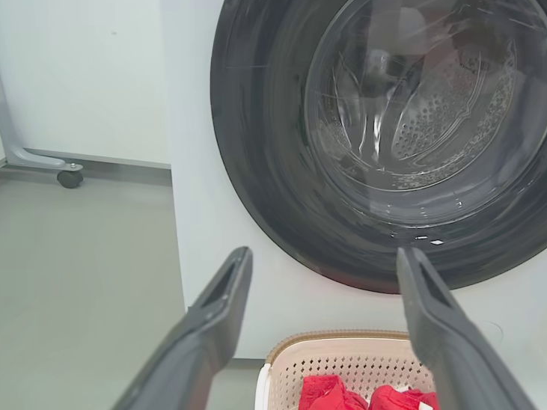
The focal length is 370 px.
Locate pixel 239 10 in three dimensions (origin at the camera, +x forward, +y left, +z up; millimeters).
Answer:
(358, 29, 177)

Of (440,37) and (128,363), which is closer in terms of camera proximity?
(440,37)

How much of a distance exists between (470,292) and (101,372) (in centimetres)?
58.3

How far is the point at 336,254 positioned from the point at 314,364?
0.16 m

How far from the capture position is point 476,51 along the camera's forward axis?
1.312 feet

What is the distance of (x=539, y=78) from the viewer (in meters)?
0.39

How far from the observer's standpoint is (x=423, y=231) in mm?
461

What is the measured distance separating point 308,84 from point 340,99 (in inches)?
1.76

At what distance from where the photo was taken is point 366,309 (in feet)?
1.76

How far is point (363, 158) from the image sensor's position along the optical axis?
1.535 feet

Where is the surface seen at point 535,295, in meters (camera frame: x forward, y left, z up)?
(0.508, -0.410, -0.140)

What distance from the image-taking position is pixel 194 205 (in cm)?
48.2

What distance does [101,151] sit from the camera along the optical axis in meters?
1.25

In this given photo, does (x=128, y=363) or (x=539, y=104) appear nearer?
(x=539, y=104)

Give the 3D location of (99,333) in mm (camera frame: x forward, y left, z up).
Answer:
(641, 298, -221)

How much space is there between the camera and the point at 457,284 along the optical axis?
469mm

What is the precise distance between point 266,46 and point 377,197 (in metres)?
0.22

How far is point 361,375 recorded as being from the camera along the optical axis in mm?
492

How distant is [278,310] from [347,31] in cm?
37.9

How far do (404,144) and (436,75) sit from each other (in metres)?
0.09
